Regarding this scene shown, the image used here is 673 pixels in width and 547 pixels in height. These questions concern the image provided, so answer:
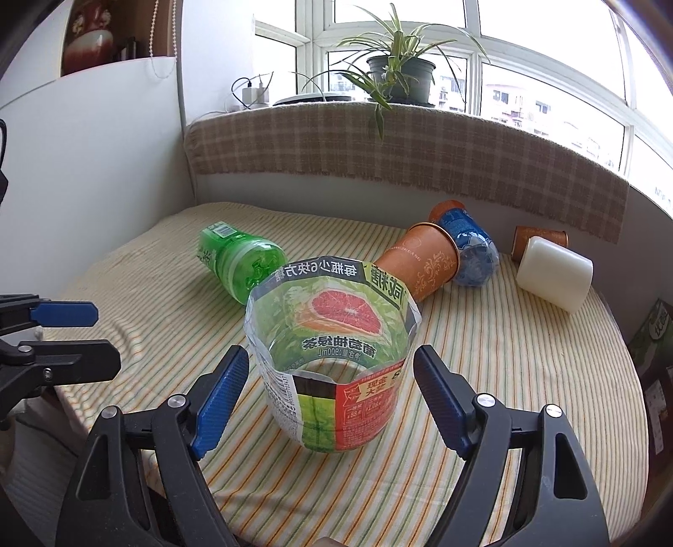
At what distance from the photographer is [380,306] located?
0.12 m

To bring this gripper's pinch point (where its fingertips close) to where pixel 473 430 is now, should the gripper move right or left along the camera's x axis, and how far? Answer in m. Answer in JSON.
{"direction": "right", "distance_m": 0.042}

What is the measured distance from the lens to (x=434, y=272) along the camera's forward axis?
0.734ft

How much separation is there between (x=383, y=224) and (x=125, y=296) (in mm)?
420

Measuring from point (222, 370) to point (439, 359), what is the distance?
0.09m

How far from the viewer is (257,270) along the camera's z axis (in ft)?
0.74

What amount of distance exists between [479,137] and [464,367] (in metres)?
0.32

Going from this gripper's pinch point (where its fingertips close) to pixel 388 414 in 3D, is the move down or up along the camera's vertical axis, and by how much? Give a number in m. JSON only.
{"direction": "down", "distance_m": 0.037}

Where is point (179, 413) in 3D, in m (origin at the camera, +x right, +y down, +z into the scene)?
(-0.048, 0.042, 0.064)

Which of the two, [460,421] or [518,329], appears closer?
[460,421]

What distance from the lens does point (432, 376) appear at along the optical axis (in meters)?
0.09

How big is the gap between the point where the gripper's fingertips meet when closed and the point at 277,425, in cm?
8.0

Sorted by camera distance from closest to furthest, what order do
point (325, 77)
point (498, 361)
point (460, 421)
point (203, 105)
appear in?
1. point (460, 421)
2. point (498, 361)
3. point (203, 105)
4. point (325, 77)

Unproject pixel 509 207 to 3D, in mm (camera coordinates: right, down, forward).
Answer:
(286, -117, 335)

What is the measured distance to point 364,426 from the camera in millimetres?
114

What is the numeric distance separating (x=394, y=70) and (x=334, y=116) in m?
0.13

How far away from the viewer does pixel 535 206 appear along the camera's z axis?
1.023 feet

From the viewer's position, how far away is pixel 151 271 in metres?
0.30

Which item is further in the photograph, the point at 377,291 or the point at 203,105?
the point at 203,105

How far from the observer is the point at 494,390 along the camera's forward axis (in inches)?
6.57

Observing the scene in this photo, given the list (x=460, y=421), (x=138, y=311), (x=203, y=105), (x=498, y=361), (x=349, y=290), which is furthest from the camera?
(x=203, y=105)

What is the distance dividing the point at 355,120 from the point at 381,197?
138mm

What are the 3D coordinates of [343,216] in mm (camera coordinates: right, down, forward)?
(22, -113, 460)

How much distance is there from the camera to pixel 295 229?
1.265 ft

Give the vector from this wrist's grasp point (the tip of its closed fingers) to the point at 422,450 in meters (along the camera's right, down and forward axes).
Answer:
(0.059, 0.077, 0.008)

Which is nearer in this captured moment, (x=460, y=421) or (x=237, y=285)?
(x=460, y=421)

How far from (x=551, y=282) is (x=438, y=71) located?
3.466 feet
